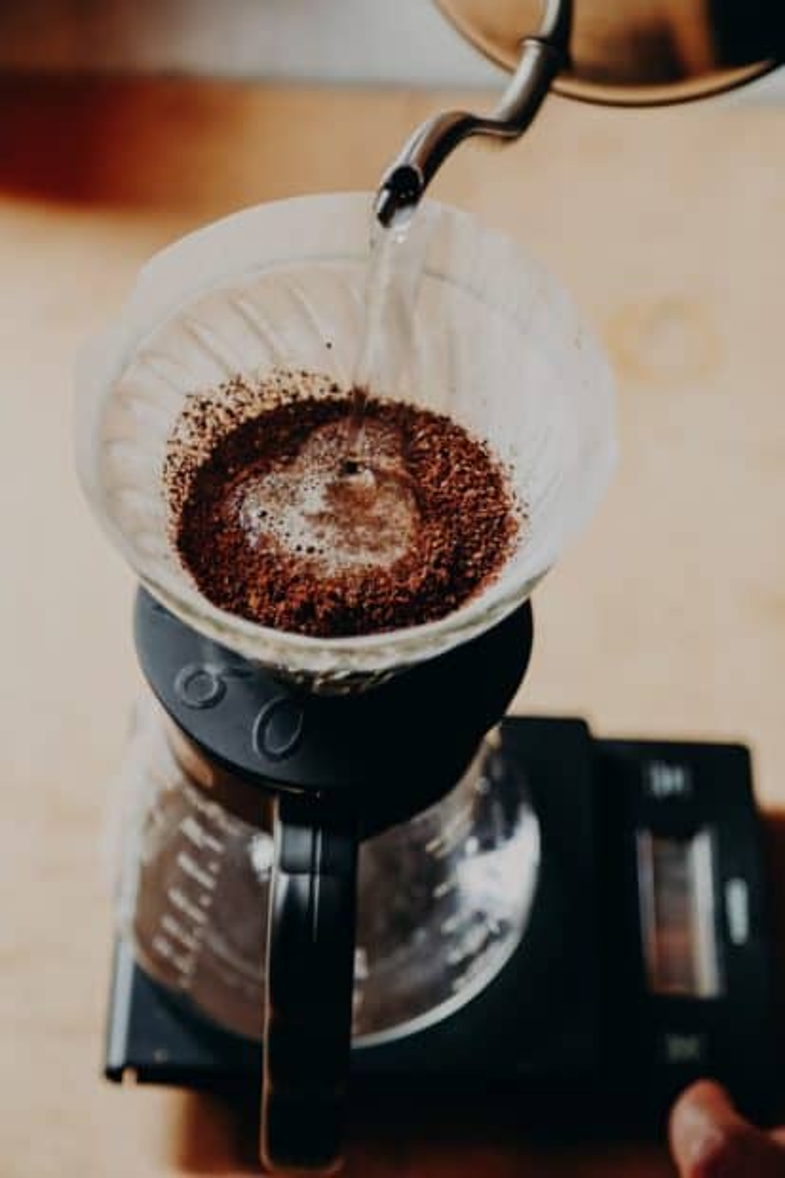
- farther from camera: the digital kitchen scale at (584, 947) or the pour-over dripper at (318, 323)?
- the digital kitchen scale
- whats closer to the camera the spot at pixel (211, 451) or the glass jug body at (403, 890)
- the spot at pixel (211, 451)
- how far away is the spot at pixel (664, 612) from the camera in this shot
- 681 mm
